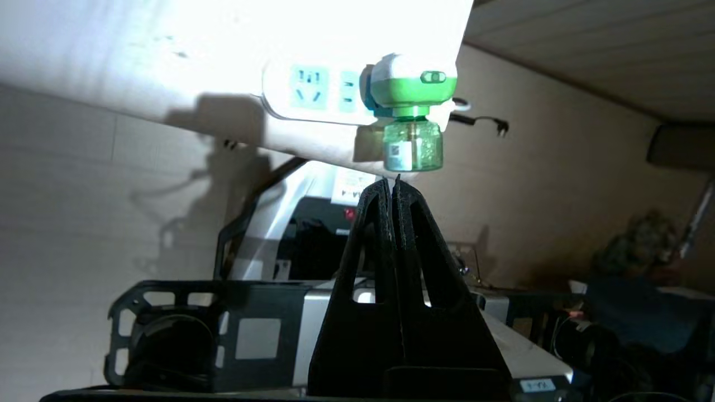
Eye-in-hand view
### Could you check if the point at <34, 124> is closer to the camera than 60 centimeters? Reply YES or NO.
NO

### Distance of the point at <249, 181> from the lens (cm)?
approximately 108.0 centimeters

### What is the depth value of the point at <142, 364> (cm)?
approximately 38.8 centimeters

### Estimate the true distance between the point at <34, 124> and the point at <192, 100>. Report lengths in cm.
approximately 88.3 centimeters

